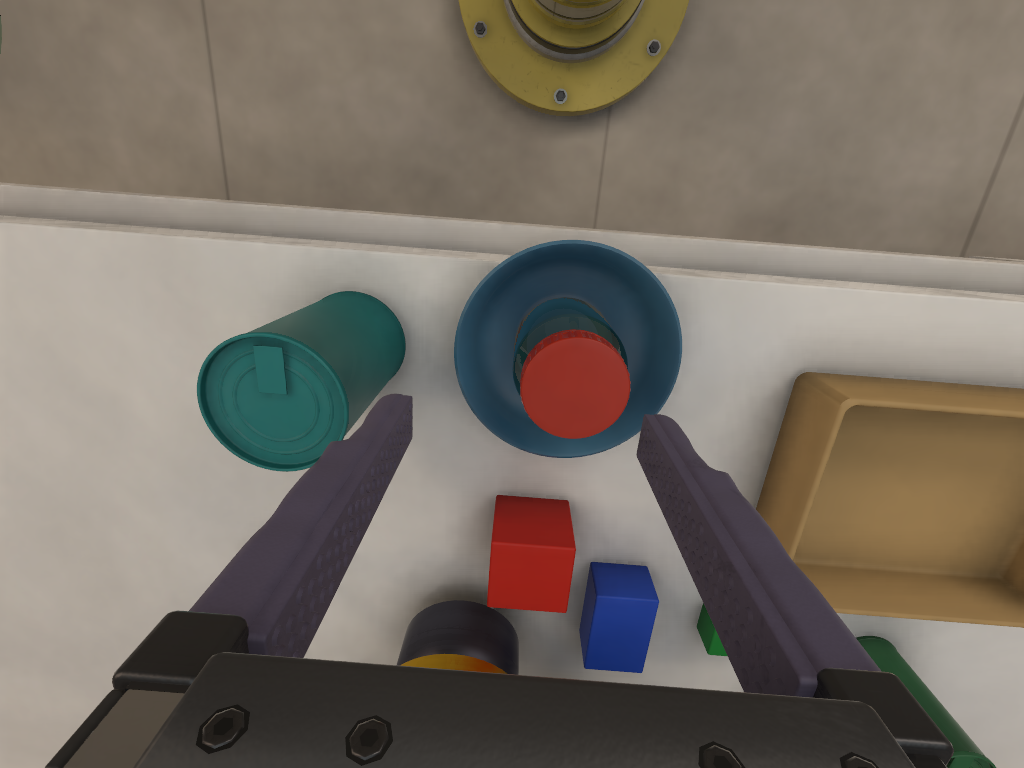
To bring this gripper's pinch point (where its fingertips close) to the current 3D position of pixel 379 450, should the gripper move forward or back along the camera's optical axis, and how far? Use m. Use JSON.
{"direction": "back", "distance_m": 0.041}

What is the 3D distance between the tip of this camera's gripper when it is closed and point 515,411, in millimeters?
163

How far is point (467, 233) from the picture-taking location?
0.360 meters

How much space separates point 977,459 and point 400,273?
451 millimetres

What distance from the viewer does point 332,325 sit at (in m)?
0.255

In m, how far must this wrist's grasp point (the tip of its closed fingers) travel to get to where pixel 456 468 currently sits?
0.221

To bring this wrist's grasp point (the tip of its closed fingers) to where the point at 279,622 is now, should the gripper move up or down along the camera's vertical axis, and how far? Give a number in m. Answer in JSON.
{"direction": "down", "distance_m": 0.023}

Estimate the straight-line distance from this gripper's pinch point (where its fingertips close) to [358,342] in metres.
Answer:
0.137

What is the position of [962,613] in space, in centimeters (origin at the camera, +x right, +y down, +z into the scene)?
(33.8, 17.2, 35.1)

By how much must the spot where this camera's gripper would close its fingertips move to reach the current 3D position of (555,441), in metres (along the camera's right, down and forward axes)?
(0.025, 0.024, 0.153)

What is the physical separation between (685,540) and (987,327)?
36.3 centimetres

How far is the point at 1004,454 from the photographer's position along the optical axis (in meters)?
0.353

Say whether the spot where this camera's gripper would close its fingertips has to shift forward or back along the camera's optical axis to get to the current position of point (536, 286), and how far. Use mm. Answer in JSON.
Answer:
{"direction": "forward", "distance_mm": 144}

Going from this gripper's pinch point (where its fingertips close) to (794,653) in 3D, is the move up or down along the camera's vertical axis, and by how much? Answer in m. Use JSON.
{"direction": "down", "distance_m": 0.028}

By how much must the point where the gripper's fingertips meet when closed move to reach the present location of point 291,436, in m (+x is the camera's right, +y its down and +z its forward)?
(-0.118, 0.012, 0.071)

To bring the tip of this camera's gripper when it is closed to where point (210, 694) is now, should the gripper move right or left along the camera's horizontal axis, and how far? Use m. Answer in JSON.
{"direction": "left", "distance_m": 0.039}

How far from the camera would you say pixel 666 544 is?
396 mm

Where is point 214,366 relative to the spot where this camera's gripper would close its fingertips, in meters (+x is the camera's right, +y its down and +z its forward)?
(-0.149, -0.023, 0.059)

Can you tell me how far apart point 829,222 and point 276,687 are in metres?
1.242

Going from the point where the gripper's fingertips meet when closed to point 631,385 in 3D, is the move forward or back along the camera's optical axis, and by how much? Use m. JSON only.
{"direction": "forward", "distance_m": 0.157}
